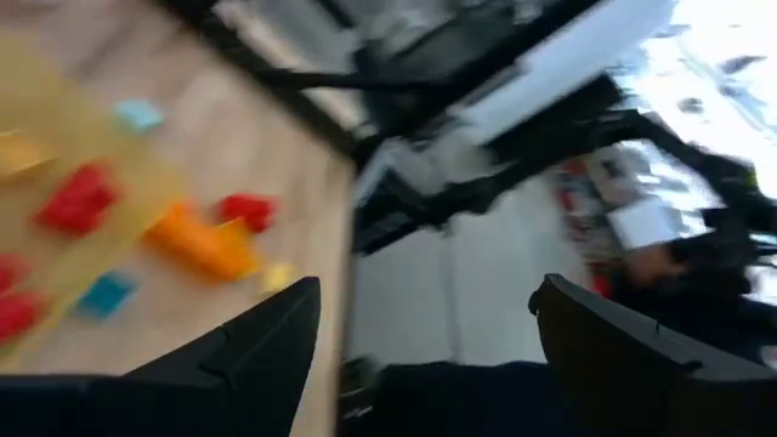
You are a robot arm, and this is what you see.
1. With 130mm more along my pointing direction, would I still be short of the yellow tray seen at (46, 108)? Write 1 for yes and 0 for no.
1
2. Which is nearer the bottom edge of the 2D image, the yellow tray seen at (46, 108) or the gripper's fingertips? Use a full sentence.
The gripper's fingertips are closer to the bottom edge than the yellow tray seen at (46, 108).
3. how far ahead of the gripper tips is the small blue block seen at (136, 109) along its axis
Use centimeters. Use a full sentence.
The forward distance from the fingertips along the approach axis to the small blue block seen at (136, 109) is 33.1cm.
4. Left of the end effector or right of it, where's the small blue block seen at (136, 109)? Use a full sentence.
To grasp the small blue block seen at (136, 109), the jaws have to slide left.
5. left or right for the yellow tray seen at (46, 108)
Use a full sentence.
Relative to the end effector, the yellow tray seen at (46, 108) falls on the left.
